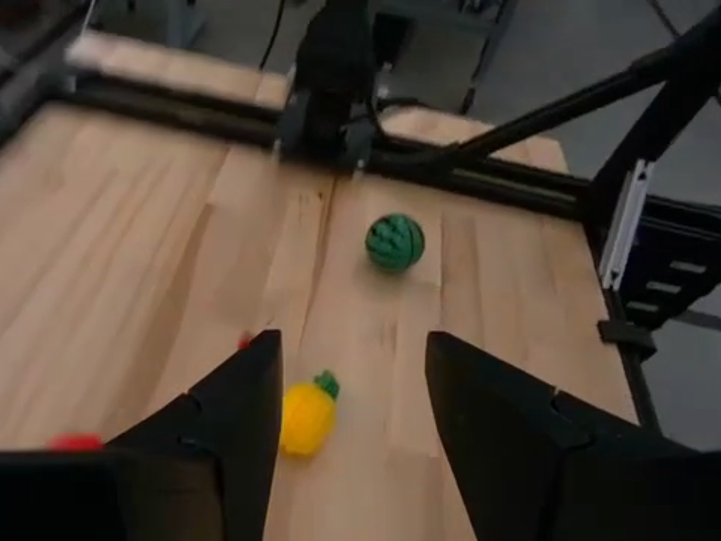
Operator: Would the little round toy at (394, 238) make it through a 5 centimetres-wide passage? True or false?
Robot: False.
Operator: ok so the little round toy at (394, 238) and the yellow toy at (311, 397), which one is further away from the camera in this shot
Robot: The little round toy.
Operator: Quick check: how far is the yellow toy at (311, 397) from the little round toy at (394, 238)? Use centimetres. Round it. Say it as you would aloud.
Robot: Nineteen centimetres.
